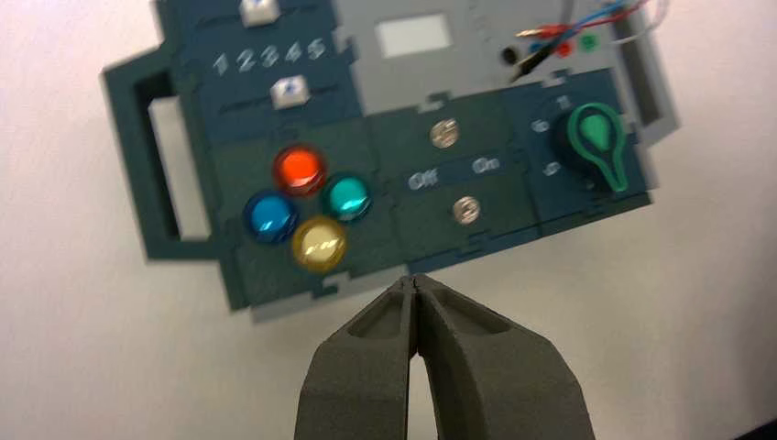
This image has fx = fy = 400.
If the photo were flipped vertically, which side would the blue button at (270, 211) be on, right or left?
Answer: left
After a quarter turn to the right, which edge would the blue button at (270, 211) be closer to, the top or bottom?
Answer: top
